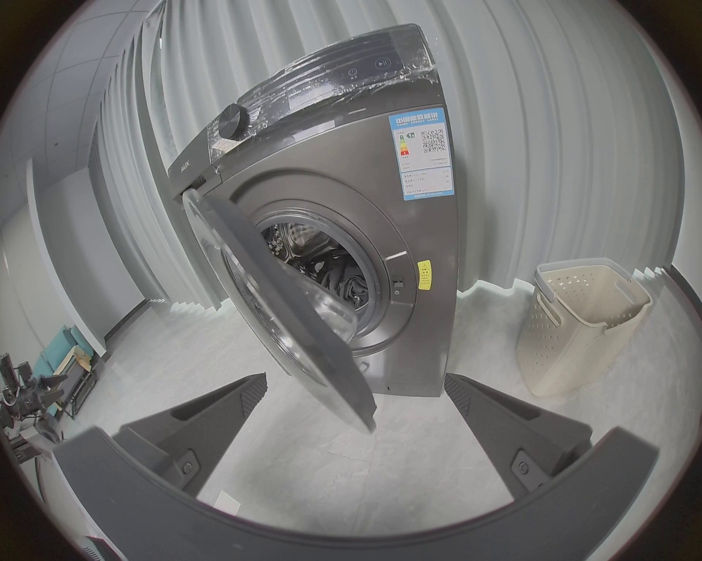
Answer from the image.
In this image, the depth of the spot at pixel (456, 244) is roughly 25.2 centimetres.
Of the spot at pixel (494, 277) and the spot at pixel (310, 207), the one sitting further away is the spot at pixel (494, 277).
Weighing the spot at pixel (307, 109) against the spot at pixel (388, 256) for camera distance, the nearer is the spot at pixel (307, 109).
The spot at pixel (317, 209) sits 29.3 centimetres from the camera.
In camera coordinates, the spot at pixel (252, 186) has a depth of 29.1 centimetres.
